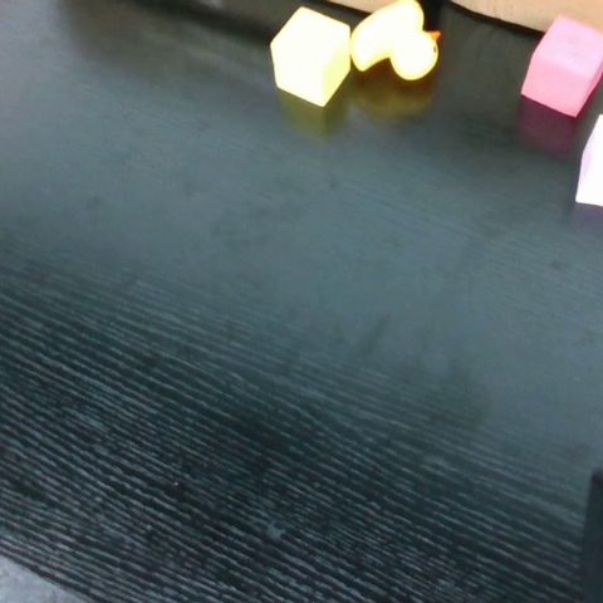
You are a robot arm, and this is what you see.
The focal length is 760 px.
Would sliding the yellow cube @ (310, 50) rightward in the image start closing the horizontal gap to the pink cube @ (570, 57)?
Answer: Yes.
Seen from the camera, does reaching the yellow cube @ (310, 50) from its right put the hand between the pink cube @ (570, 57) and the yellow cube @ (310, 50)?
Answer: Yes.
